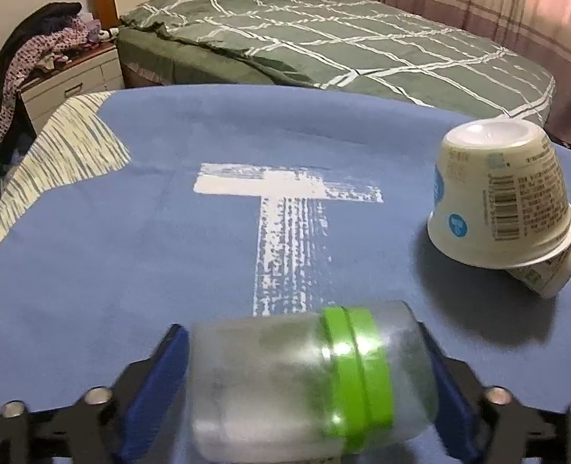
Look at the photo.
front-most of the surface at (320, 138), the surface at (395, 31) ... The surface at (320, 138).
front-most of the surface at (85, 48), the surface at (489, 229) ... The surface at (489, 229).
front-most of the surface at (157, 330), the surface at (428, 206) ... The surface at (157, 330).
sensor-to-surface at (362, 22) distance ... 1360 millimeters.
